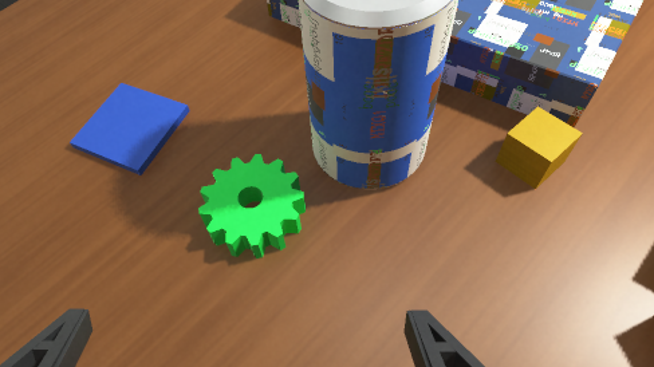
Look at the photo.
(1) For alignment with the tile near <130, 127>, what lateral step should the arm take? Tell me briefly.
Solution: Just about 0.088 meters to the left.
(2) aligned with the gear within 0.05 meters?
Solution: yes
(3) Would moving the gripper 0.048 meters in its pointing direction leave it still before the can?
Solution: yes
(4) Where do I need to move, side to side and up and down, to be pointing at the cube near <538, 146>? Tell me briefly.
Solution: Move the gripper 0.141 meters to the right and 0.004 meters up.
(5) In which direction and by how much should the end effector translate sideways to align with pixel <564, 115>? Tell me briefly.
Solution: Roughly 0.170 meters to the right for pixel <564, 115>.
